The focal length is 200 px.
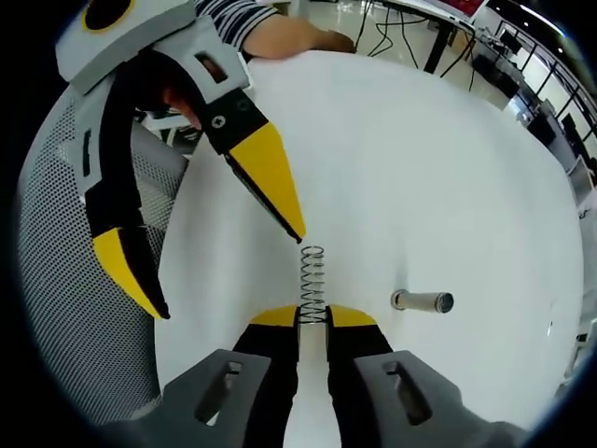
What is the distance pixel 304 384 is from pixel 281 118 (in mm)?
250

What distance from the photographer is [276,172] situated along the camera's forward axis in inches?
2.89

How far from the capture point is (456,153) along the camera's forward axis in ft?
0.596

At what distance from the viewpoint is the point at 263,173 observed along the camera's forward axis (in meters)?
0.072

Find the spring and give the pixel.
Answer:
(313, 276)

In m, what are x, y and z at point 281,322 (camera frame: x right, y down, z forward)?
(-0.012, 0.049, 0.088)

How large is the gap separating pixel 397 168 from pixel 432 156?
56 millimetres

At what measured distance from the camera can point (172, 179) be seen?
17.0 cm

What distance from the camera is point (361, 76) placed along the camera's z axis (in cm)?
23.0

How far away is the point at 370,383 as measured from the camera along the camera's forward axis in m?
0.042

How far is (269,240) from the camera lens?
5.88 inches

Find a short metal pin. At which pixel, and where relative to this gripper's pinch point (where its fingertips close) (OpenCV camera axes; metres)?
[423,301], offset (0.061, -0.017, -0.035)

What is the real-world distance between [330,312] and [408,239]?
9.1 cm

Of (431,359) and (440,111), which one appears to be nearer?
(431,359)

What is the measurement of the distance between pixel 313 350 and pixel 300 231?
97 millimetres

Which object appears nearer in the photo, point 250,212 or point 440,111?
point 250,212

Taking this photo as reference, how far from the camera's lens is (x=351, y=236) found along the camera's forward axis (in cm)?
14.9

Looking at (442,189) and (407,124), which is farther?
(407,124)

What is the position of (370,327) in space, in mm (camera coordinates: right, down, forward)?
(30, 48, 78)
